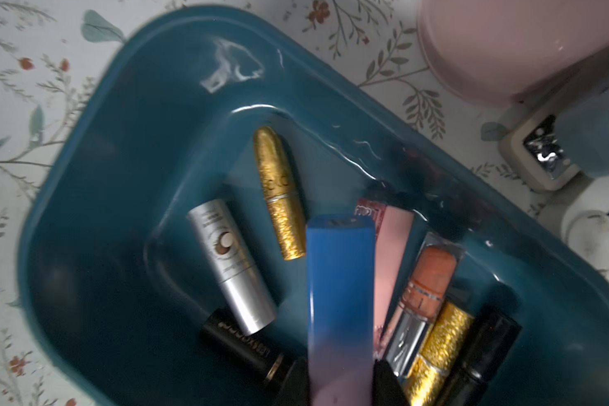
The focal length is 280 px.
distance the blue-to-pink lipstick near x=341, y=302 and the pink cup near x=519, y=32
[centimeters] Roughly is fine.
11 cm

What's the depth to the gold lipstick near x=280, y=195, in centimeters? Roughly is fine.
16 cm

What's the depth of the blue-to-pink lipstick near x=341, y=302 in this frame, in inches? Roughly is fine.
3 in

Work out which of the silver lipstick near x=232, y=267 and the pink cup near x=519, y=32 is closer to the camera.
the pink cup

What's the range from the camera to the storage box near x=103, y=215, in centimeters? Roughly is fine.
14 cm

